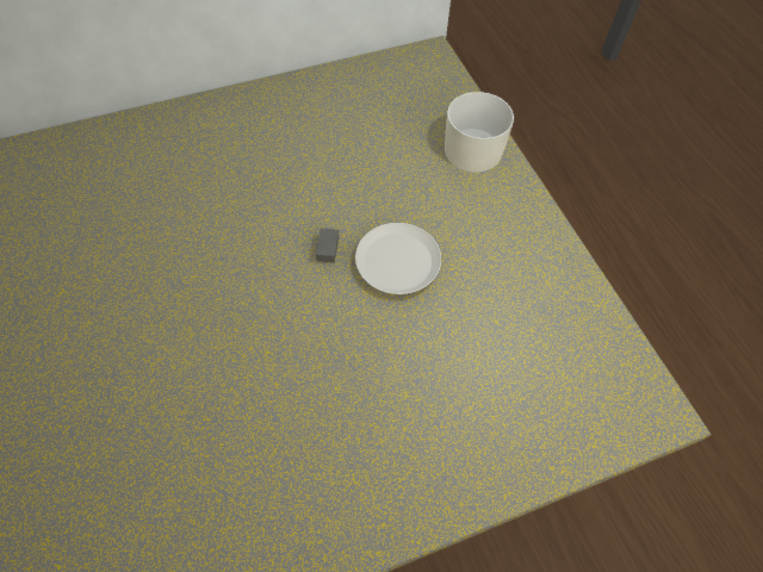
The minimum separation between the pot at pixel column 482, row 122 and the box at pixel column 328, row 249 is 10.0 in.
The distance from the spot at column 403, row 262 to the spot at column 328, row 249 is 4.8 in.
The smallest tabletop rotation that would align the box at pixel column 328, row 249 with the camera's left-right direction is 84 deg.
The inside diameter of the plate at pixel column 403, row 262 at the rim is 5.3 in.
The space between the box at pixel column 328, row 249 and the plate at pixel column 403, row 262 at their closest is 1.3 in.
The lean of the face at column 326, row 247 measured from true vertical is 90 deg.
